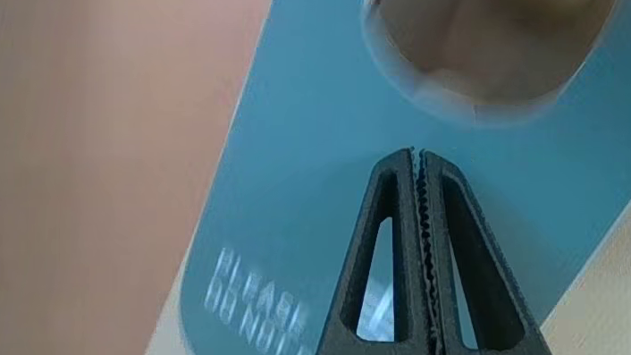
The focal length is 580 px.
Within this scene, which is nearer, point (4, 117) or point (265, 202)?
point (265, 202)

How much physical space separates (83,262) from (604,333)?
0.975 ft

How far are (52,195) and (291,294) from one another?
27.7 centimetres

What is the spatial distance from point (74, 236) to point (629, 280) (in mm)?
309

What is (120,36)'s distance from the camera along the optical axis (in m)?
0.31

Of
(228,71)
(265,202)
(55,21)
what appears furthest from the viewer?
(55,21)

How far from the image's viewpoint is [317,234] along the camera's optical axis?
0.13 metres

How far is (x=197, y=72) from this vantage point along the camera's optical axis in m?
0.28

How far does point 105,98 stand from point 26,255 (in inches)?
5.20

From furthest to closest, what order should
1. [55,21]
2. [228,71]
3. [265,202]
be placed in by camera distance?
1. [55,21]
2. [228,71]
3. [265,202]

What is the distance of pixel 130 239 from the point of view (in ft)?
1.05

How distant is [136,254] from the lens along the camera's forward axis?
32.0 centimetres

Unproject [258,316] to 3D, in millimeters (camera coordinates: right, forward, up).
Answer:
(-14, 140, -34)

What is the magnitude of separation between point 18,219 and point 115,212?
4.01 inches

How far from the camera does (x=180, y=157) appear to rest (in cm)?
29.2

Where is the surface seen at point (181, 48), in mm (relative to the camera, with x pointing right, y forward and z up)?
(-64, 287, 62)

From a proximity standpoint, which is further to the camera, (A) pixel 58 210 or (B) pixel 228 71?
(A) pixel 58 210

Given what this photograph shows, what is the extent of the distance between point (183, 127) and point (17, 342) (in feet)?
0.72

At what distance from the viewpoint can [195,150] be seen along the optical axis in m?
0.29

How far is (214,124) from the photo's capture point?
27.7 cm

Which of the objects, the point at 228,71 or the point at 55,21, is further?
the point at 55,21

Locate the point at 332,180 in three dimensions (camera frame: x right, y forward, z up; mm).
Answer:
(4, 126, -1)

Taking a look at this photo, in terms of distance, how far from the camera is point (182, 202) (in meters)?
0.29
